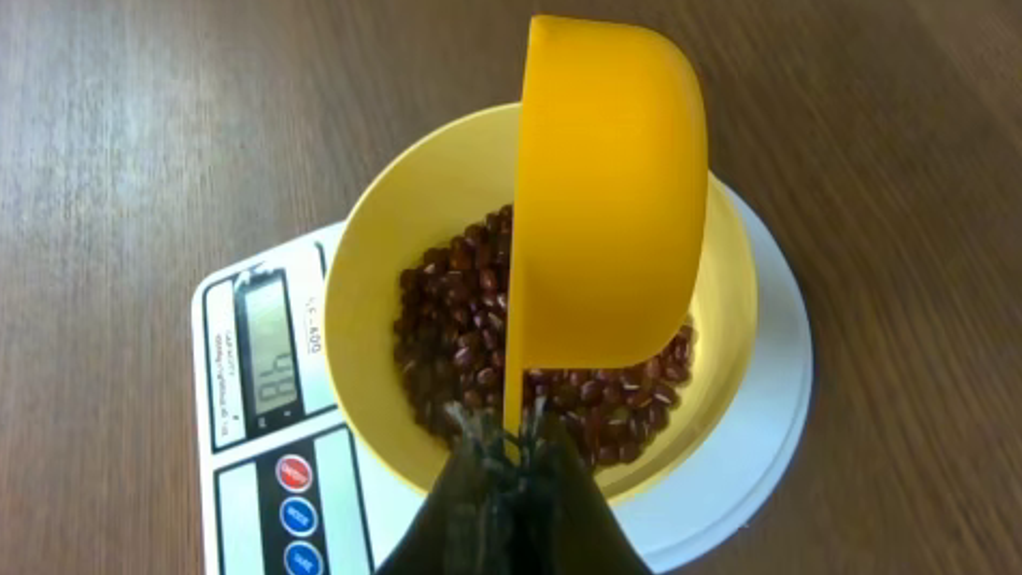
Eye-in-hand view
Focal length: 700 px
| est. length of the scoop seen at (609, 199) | 2 inches. |
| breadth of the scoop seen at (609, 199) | 1 inch. |
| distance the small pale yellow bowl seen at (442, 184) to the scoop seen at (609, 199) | 5 inches. |
